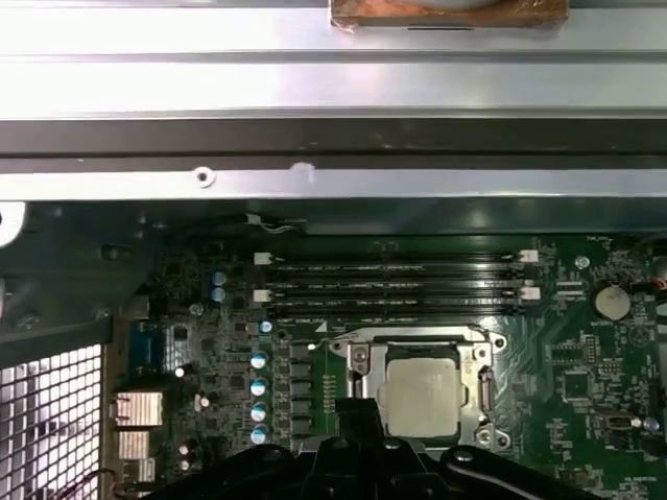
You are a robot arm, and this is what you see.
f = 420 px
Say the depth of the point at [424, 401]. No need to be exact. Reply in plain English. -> I'd estimate 9 inches.
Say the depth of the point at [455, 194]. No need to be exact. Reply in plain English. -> I'd estimate 4 inches.
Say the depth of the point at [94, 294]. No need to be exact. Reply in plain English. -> I'd estimate 6 inches.
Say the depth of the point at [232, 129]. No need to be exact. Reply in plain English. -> I'd estimate 4 inches.
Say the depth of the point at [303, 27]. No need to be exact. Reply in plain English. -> I'd estimate 11 inches.
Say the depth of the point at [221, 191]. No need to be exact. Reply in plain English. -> I'd estimate 4 inches.
